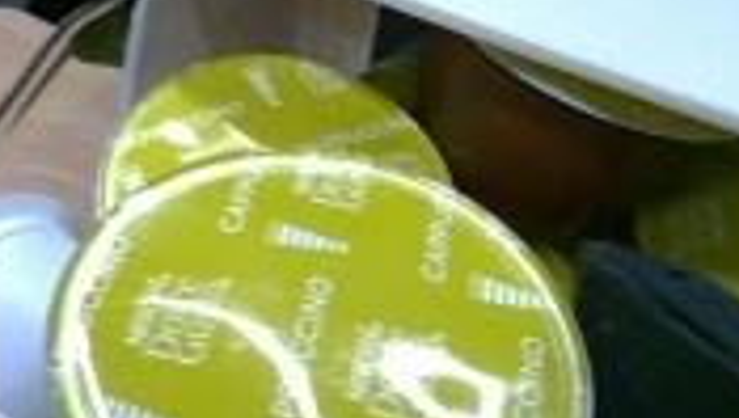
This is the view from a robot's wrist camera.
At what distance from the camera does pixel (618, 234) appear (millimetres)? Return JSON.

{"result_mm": 156}

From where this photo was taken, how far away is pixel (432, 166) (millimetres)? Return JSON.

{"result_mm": 143}

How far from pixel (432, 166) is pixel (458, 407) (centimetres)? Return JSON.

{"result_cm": 6.1}

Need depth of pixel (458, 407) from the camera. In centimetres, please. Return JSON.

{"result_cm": 8.6}

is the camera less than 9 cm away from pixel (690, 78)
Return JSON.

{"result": false}

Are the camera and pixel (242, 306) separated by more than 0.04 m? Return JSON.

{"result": true}

